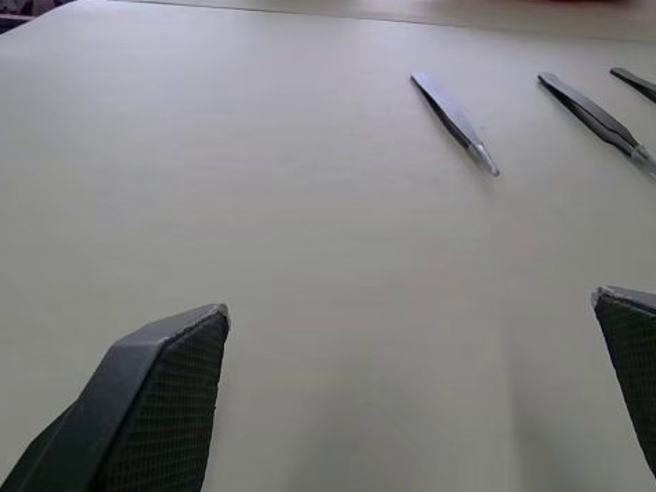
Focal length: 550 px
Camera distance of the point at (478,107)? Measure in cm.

Estimated at 26 cm.

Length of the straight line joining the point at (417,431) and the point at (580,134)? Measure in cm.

It comes to 18 cm.

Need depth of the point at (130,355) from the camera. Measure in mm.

It's about 74 mm away.

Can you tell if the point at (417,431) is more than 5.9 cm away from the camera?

yes

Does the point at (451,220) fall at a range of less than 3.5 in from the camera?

no

